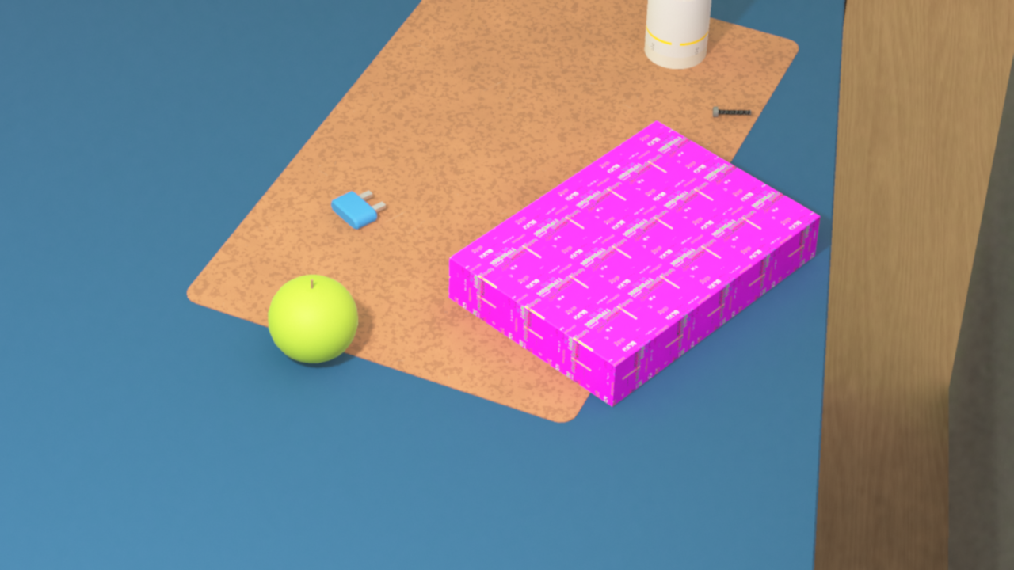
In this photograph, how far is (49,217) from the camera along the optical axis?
2.588 m

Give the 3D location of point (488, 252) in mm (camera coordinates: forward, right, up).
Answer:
(2484, -18, 31)

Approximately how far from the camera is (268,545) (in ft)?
7.445

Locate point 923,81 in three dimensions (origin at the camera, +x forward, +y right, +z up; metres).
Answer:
(4.011, 0.640, 0.314)

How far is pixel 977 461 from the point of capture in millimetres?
3059

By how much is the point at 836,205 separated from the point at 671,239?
1.319m

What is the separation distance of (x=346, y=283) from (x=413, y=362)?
0.128m

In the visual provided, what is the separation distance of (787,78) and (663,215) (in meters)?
0.335

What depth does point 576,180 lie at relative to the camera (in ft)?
8.424

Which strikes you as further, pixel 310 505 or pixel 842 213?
pixel 842 213

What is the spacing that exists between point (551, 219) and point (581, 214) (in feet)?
0.100

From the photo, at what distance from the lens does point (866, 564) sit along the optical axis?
326.2cm

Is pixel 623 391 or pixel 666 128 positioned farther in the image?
pixel 666 128

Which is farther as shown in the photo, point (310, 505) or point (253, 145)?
point (253, 145)

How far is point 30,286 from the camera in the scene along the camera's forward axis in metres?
2.510

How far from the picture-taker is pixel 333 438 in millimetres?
2368

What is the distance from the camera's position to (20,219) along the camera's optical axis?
8.477ft
